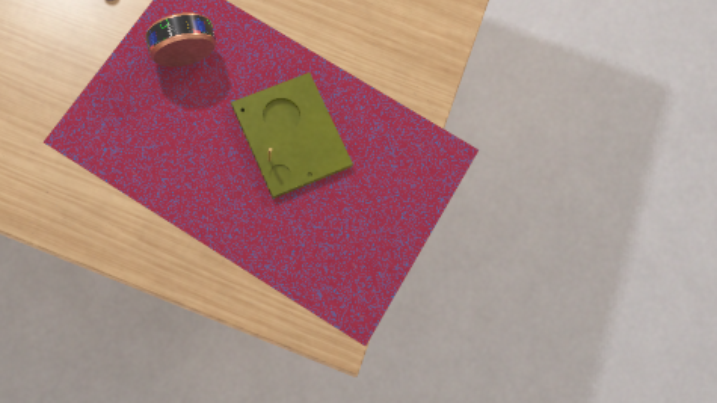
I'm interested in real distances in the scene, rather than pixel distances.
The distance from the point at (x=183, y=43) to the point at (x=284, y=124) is 6.4 inches.
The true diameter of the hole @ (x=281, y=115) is 1.9 inches.
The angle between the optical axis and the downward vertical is 17 deg.
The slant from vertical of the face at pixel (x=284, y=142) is 90 deg.
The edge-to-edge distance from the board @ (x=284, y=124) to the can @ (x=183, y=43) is 2.7 inches.
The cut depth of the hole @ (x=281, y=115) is 0.3 inches.
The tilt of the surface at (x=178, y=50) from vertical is 0 deg.
